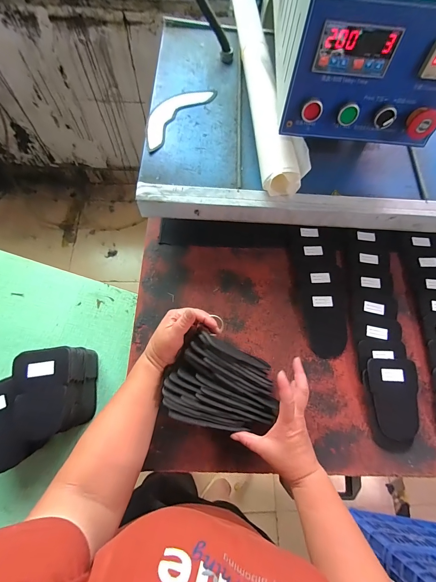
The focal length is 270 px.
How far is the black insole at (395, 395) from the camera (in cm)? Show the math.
Edges: (391, 359), (394, 441)
True size: about 14.7 cm
Size in the image = sqrt((394 - 391)^2 + (441 - 359)^2) = 82 px
Distance = focal length * true size / size in the image = 270 * 14.7 / 82 = 48.4 cm
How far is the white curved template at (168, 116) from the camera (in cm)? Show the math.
Edges: (148, 152), (215, 91)
True size: about 17.9 cm
Size in the image = sqrt((215 - 148)^2 + (152 - 91)^2) = 91 px
Distance = focal length * true size / size in the image = 270 * 17.9 / 91 = 53.1 cm
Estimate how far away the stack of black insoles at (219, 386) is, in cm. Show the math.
Edges: (161, 401), (278, 401)
True size: about 18.3 cm
Size in the image = 278 - 161 = 117 px
Distance = focal length * true size / size in the image = 270 * 18.3 / 117 = 42.2 cm
